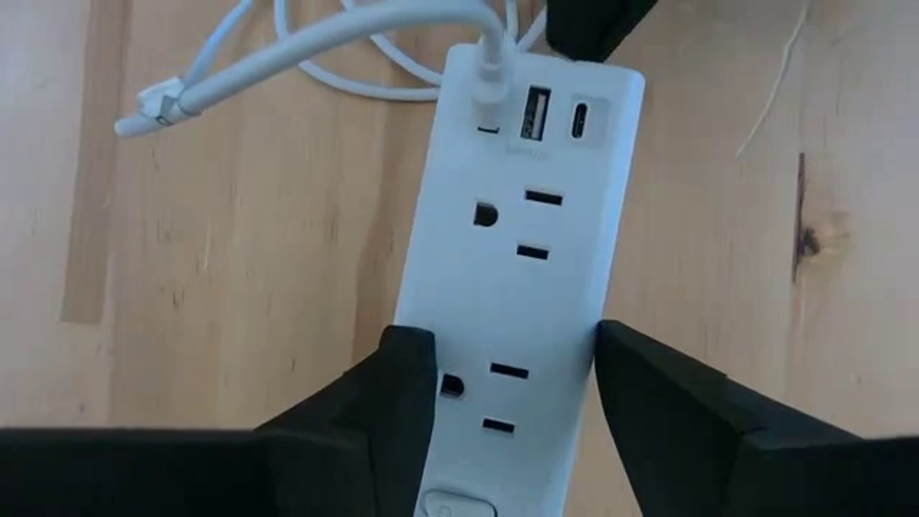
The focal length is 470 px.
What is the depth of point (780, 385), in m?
0.136
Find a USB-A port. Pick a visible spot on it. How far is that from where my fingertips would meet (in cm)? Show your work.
Where the fingertips would meet: at (507, 345), depth: about 11.0 cm
USB-A port: at (537, 98), depth: about 10.0 cm
Forward = object depth - fingertip depth = 10.0 - 11.0 = -1.0 cm
Right of the fingertips: about 0.6 cm
Down from the fingertips: about -5.5 cm
Straight-line distance = sqrt(forward^2 + right^2 + down^2) = sqrt((-1.0)^2 + 0.6^2 + (-5.5)^2) = 5.6 cm
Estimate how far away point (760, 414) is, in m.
0.063
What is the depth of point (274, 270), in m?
0.147
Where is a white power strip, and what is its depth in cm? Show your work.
Pixel: (506, 279)
Edge pixels: (405, 270), (601, 307)
Apparent size = sqrt((601 - 405)^2 + (307 - 270)^2) = 199 px
Actual size: about 4.3 cm
Depth = focal length * actual size / apparent size = 470 * 4.3 / 199 = 10.2 cm
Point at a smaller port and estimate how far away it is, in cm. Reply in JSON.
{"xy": [579, 122], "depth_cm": 9.9}
